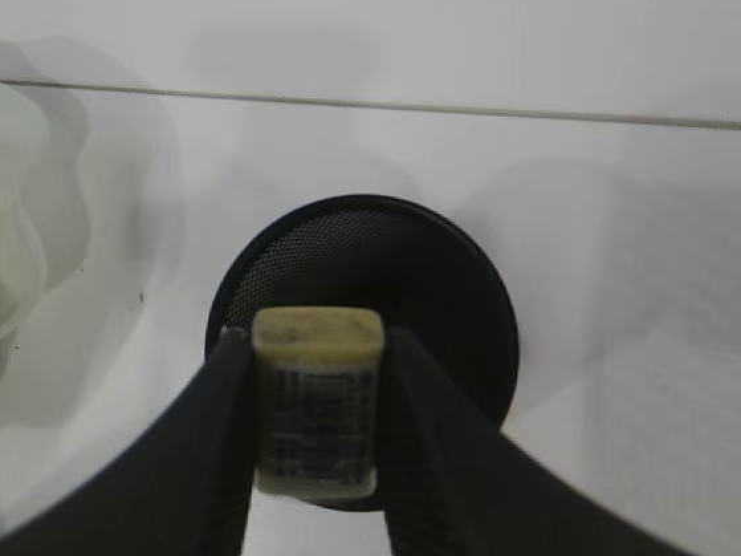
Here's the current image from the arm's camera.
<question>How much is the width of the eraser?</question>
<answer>1.9 cm</answer>
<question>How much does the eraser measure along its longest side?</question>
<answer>3.4 cm</answer>
